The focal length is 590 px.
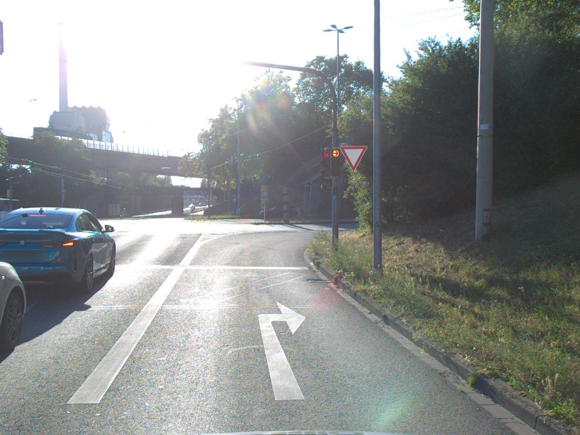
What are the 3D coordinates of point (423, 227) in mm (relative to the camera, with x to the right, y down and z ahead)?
(3977, 293, 17412)

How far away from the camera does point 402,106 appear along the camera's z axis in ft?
64.5

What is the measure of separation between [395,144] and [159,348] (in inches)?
531

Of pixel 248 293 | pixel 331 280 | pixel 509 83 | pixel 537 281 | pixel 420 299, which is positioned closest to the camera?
pixel 420 299

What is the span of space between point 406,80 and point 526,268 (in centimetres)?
1139

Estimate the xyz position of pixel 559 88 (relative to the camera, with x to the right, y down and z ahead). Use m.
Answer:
(7.38, -3.35, 16.04)

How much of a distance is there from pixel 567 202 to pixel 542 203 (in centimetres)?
98

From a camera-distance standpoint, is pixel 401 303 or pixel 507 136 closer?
pixel 401 303

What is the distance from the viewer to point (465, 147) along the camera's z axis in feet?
59.0

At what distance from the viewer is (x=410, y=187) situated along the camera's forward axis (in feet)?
63.5

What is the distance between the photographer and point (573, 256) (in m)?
9.83

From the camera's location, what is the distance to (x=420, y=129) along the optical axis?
1814 cm

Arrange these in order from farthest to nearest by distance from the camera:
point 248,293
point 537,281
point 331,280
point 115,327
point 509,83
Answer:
point 509,83, point 331,280, point 248,293, point 537,281, point 115,327

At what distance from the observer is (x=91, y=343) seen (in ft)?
21.6

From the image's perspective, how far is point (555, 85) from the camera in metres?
16.1

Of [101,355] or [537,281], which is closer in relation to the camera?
[101,355]

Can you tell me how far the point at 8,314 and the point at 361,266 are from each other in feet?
23.9

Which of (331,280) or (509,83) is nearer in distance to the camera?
(331,280)

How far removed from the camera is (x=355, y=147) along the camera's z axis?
58.6ft

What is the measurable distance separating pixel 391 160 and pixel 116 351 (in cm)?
1453

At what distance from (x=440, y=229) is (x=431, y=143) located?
3.61 metres

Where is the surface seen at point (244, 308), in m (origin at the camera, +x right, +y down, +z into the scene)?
(-0.71, 1.33, 8.98)

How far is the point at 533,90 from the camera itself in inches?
629
